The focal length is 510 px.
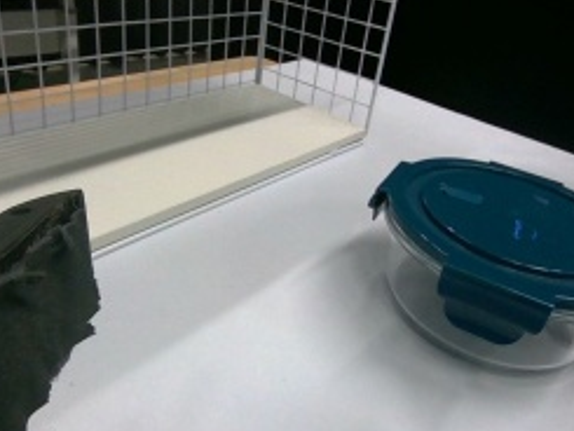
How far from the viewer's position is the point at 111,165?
38.1cm

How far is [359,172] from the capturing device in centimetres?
46.6

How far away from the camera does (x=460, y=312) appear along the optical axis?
0.796 ft

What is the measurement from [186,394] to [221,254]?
4.35 inches

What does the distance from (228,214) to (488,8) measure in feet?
2.02

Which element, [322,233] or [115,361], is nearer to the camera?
[115,361]

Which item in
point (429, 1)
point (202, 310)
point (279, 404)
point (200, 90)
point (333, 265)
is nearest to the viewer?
point (279, 404)

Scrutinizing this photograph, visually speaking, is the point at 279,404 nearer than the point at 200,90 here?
Yes

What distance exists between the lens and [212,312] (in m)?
0.29

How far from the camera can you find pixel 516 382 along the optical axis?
273 mm

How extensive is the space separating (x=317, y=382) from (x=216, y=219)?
0.501 feet

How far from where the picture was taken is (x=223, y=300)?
11.66 inches

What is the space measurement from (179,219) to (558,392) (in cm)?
25.3

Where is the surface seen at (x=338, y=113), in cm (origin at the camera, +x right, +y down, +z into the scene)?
(6.0, -11.9, 58.8)

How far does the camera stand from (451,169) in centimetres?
32.7

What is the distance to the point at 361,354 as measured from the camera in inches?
10.87

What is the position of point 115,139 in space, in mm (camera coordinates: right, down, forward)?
(-141, -63, 419)

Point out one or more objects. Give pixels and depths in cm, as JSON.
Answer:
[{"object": "dark teal clip lid", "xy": [497, 221], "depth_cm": 27.7}]
